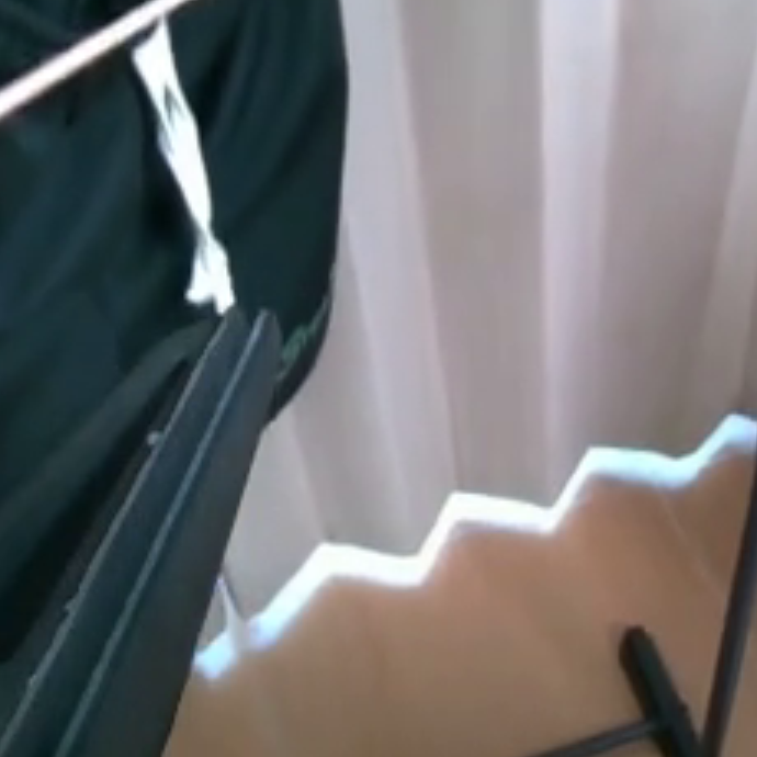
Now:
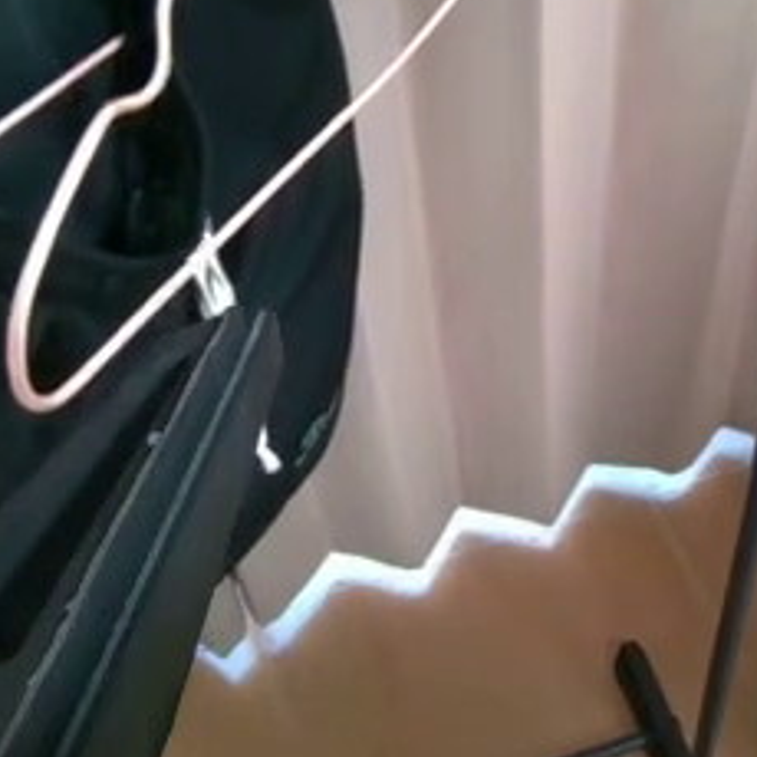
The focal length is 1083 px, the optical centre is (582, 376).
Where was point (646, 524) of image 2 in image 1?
[650, 510]
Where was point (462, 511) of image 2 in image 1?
[457, 496]
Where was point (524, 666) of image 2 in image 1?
[524, 654]
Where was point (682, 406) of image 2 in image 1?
[688, 394]
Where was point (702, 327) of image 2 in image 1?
[708, 295]
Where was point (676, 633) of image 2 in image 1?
[683, 619]
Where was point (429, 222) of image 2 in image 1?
[422, 171]
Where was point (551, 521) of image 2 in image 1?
[550, 505]
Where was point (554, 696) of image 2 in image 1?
[555, 683]
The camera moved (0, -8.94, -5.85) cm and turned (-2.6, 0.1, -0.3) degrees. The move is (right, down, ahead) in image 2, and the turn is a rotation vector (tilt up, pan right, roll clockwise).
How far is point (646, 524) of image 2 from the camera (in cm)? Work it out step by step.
In image 1: (650, 510)
Lens distortion: small
Without the rotation = (650, 510) rotated by (2.6, -0.1, 0.3) degrees = (647, 461)
Shift in y = 461 − 524 = -63 px
Pixels from centre = 461 − 376 = 85 px
Depth = (focal length × move down − pixels from centre × move ahead) ÷ shift = (1083 × (-8.94) − 85 × (-5.85)) ÷ (-63) = (-9682.02 − (-497.25)) ÷ (-63) = -9184.77 ÷ (-63) = 145.8 cm
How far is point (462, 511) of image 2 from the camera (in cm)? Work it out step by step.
In image 1: (457, 496)
Lens distortion: small
Without the rotation = (457, 496) rotated by (2.6, -0.1, 0.3) degrees = (455, 446)
Shift in y = 446 − 511 = -65 px
Pixels from centre = 446 − 376 = 70 px
Depth = (focal length × move down − pixels from centre × move ahead) ÷ shift = (1083 × (-8.94) − 70 × (-5.85)) ÷ (-65) = (-9682.02 − (-409.5)) ÷ (-65) = -9272.52 ÷ (-65) = 142.7 cm
